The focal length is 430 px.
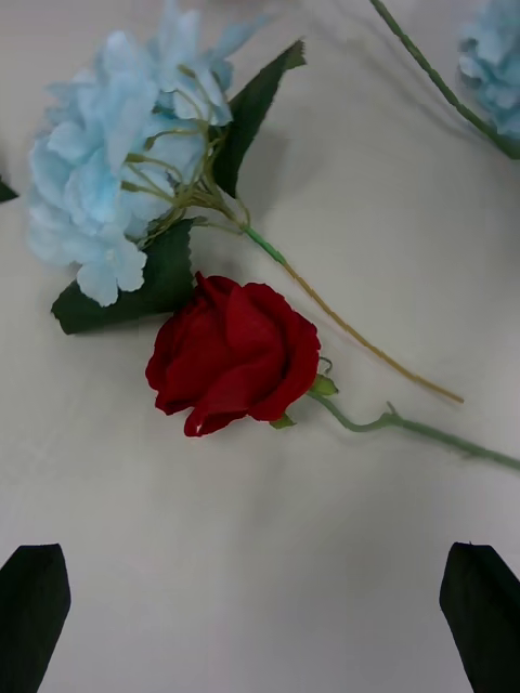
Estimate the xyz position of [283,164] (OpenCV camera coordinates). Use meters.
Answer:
(0.017, -0.125, 0.290)

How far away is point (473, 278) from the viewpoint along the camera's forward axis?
0.973ft

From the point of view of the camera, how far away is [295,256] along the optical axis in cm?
27.6

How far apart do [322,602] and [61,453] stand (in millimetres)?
163

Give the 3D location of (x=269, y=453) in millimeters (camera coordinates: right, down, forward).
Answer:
(7, 61, 244)

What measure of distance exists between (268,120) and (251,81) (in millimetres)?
43

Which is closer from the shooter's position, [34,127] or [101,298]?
[101,298]

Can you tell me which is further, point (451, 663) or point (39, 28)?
point (39, 28)

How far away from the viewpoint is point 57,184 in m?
0.19

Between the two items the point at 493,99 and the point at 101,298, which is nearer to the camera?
the point at 101,298

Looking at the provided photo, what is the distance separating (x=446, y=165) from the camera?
12.44 inches

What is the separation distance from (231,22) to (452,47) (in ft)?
0.60

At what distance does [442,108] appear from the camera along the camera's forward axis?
32.8 cm

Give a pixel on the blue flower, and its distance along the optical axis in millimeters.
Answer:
(119, 183), 188 millimeters

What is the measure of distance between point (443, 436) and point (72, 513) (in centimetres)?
21.9

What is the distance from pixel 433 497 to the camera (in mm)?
255

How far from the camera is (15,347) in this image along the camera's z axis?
0.762 ft

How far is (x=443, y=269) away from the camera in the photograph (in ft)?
0.96
